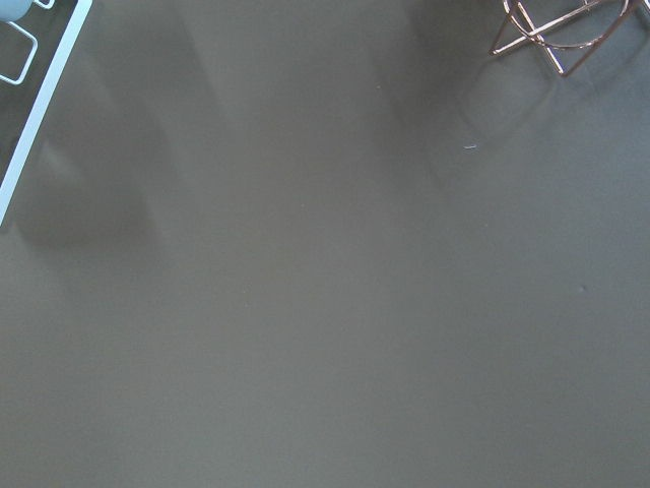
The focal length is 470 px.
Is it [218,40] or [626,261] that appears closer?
[626,261]

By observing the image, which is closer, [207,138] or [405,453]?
[405,453]

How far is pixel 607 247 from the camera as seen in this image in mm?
372

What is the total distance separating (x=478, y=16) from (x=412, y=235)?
0.625 feet

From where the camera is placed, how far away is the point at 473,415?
1.205ft

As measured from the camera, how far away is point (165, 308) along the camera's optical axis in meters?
0.385

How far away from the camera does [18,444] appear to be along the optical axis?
383 millimetres

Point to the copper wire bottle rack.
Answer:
[553, 46]

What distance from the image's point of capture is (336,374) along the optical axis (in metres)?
0.375

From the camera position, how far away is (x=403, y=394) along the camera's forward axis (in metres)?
0.371

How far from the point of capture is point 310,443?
0.372 meters

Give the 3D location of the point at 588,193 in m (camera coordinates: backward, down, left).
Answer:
(-0.376, -0.042, -0.210)

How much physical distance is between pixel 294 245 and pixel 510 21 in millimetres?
257

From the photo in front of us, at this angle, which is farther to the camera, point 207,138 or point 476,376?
point 207,138

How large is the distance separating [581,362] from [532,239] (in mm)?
102

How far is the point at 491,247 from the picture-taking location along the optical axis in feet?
1.235

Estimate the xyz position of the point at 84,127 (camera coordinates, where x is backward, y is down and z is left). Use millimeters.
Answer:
(-400, -101, 204)

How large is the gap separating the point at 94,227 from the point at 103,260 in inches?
1.14
